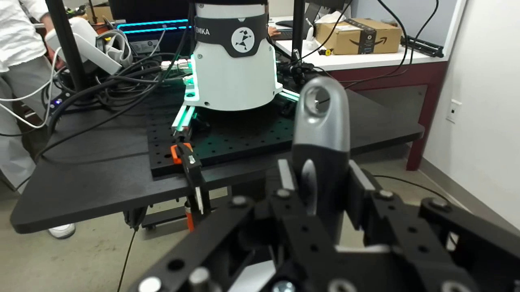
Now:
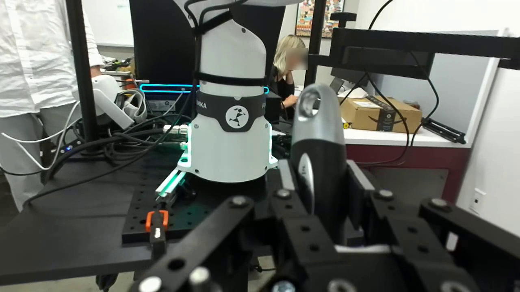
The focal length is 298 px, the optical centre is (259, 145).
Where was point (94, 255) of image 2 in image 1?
[131, 191]
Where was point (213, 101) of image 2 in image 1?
[216, 25]
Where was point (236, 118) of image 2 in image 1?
[242, 41]
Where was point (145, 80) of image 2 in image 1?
[121, 20]
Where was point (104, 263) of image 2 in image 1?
[142, 195]
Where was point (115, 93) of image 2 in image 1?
[93, 37]
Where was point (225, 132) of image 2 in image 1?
[232, 58]
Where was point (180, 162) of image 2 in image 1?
[186, 97]
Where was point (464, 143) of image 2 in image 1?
[442, 57]
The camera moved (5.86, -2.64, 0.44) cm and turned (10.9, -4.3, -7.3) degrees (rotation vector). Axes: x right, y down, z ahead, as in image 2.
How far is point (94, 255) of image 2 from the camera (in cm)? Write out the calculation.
Same point in image 1: (131, 191)
Lens distortion: small
Without the rotation = (131, 191) rotated by (-10.9, 4.3, 7.3) degrees = (143, 233)
Parallax in x = 143 - 94 = 49 px
Pixels from centre = 143 - 259 = -116 px
Depth = (focal length * move right - pixels from centre * move ahead) / parallax = (298 * 5.86 - (-116) * 0.44) / 49 = (1746.28 - (-51.04)) / 49 = 1797.32 / 49 = 36.7 cm
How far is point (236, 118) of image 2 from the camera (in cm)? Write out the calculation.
Same point in image 1: (242, 41)
Lens distortion: small
Without the rotation = (242, 41) rotated by (-10.9, 4.3, 7.3) degrees = (274, 101)
Parallax in x = 274 - 236 = 38 px
Pixels from centre = 274 - 259 = 15 px
Depth = (focal length * move right - pixels from centre * move ahead) / parallax = (298 * 5.86 - 15 * 0.44) / 38 = (1746.28 - 6.6) / 38 = 1739.68 / 38 = 45.8 cm
